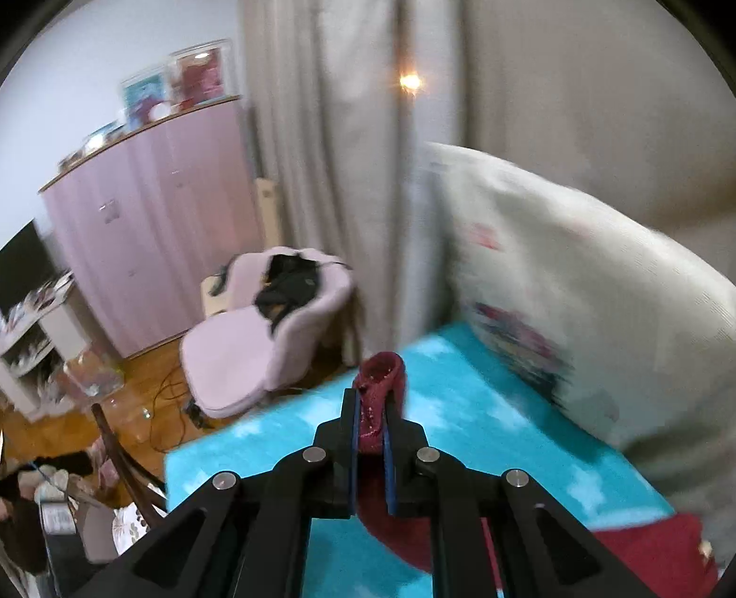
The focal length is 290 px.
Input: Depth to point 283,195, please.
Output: 112.8 centimetres
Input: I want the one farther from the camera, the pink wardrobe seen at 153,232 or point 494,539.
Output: The pink wardrobe seen at 153,232
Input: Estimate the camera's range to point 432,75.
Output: 27.7 centimetres
